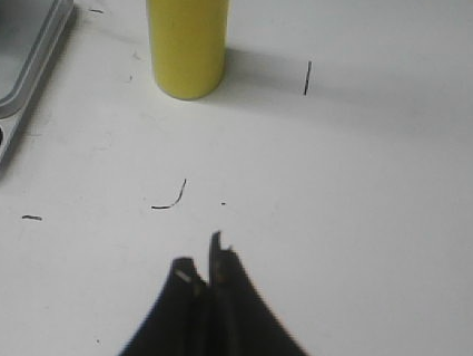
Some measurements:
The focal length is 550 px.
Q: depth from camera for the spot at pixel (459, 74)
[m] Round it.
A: 0.50 metres from the camera.
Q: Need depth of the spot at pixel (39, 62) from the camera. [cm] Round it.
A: The spot at pixel (39, 62) sits about 44 centimetres away.
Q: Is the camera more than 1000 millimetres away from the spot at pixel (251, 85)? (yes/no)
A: No.
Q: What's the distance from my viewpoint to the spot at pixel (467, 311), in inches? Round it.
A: It's about 16 inches away.
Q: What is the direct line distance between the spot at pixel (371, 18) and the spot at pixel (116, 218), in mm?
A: I'd say 305 millimetres.
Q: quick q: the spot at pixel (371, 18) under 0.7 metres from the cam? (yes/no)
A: Yes.
